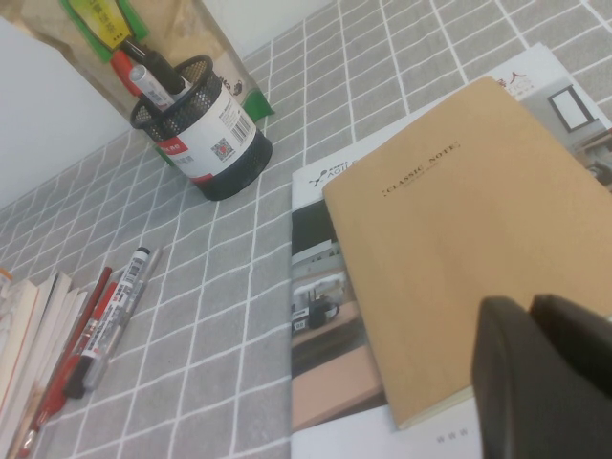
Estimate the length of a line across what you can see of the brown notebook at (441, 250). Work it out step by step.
Real size: about 14.1 cm
Edge pixels: (356, 296), (590, 173)
Size in the image = sqrt((590 - 356)^2 + (296 - 173)^2) = 264 px
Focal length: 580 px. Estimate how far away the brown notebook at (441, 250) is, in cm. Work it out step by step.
Depth = focal length * real size / size in the image = 580 * 14.1 / 264 = 31.0 cm
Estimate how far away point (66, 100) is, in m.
0.77
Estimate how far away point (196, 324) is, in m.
0.43
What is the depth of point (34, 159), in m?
0.83
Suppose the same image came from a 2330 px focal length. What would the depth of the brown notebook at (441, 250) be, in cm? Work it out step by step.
Depth = focal length * real size / size in the image = 2330 * 14.1 / 264 = 124.4 cm
